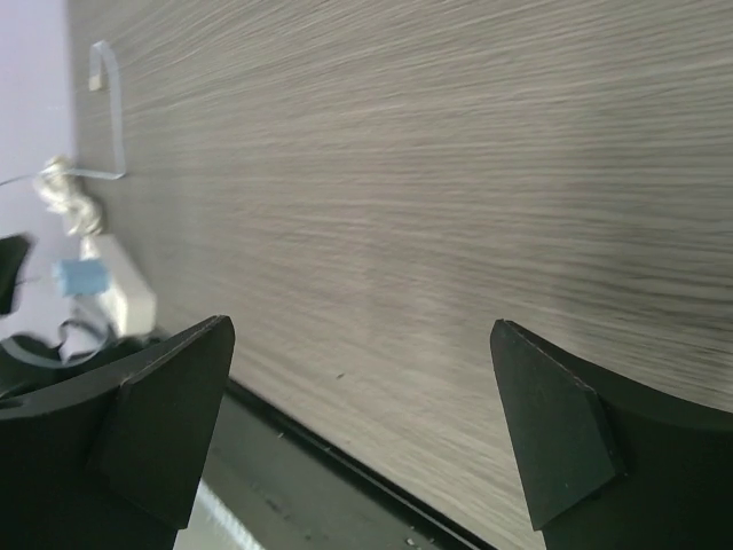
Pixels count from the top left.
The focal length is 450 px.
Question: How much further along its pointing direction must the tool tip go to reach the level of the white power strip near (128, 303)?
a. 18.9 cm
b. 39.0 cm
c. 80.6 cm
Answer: a

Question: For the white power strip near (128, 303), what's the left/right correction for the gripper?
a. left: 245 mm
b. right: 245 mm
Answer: a

